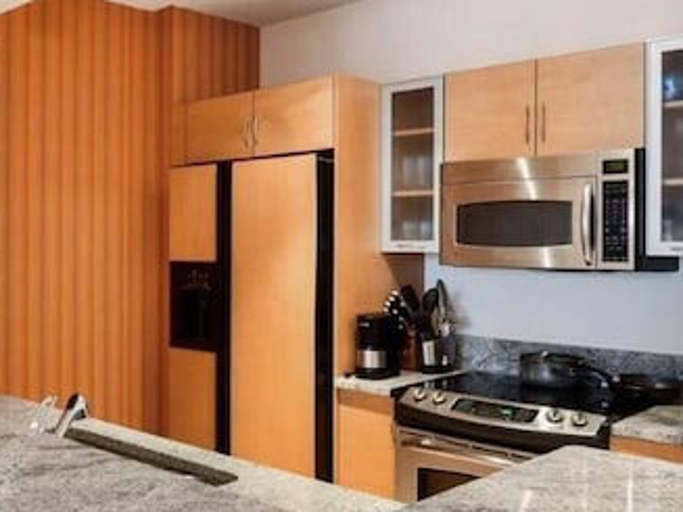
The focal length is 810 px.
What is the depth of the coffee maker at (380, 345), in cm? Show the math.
Opposite edges: (379, 312), (379, 378)
Actual size ≈ 27.1 cm
Size in pixels = 378 − 312 = 66 px
Distance from the camera = focal length × actual size / size in pixels = 810 × 27.1 / 66 = 332.6 cm
